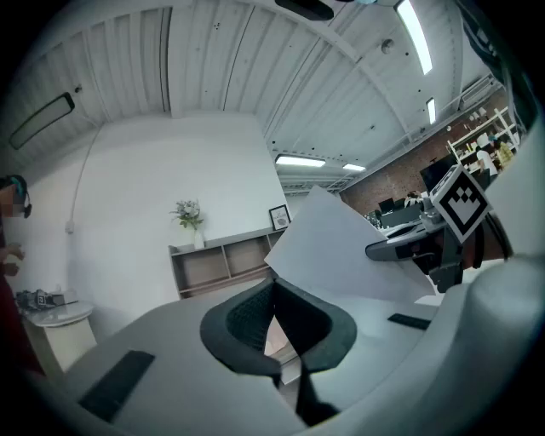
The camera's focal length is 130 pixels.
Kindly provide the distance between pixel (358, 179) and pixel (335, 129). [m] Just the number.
3.59

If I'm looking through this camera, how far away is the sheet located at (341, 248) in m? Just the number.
0.22

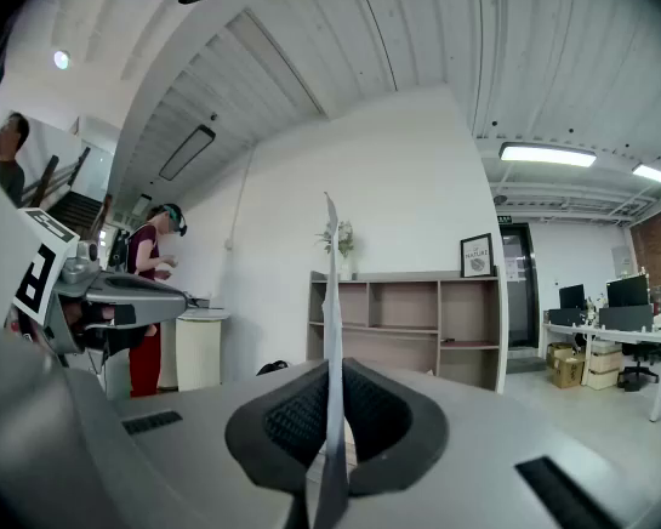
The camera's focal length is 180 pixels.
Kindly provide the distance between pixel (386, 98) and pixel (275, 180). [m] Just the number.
1.26

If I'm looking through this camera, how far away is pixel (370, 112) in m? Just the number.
1.30

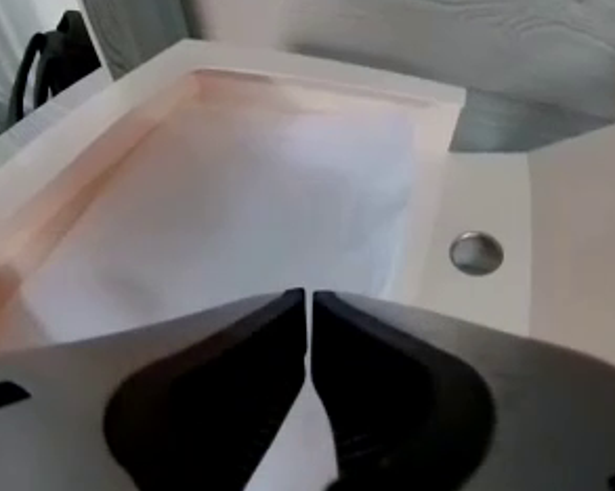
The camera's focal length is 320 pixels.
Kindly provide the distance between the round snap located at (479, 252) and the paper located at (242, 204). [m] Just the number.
0.15

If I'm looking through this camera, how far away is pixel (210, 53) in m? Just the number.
0.21

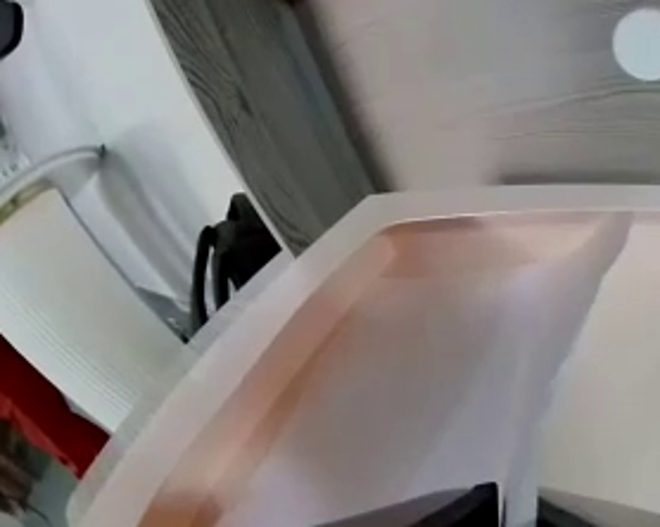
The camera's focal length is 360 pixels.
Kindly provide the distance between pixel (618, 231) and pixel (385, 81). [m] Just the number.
0.27

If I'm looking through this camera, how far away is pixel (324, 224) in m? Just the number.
0.41

